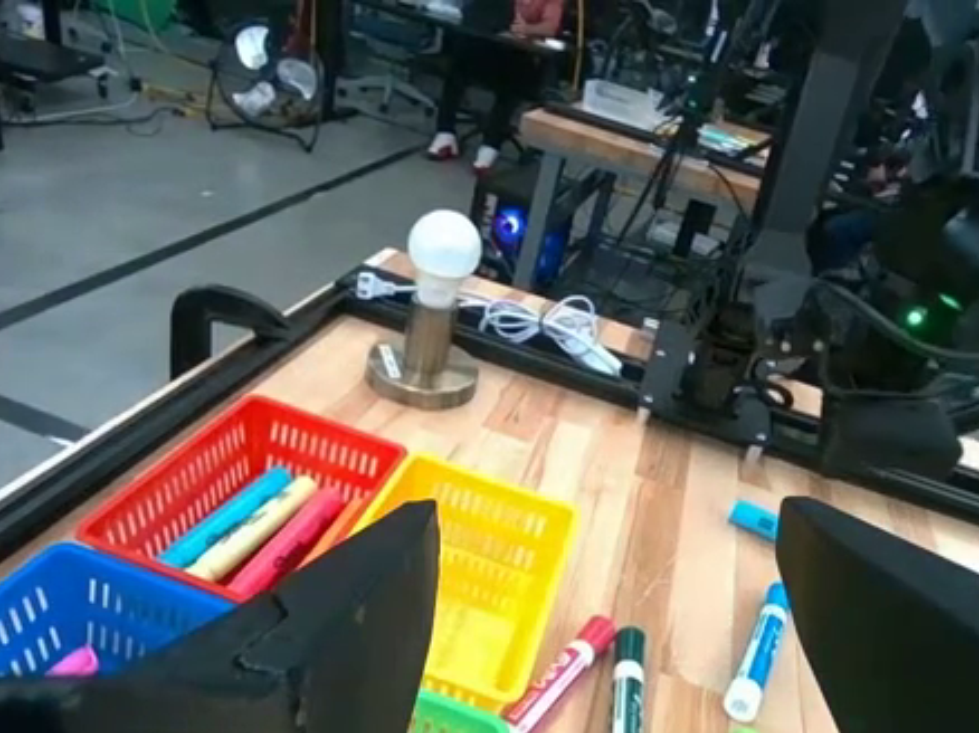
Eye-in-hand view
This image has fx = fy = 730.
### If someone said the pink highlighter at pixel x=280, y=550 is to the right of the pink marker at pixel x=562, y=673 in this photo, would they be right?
no

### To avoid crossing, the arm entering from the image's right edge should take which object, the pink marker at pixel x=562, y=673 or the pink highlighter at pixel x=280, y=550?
the pink marker

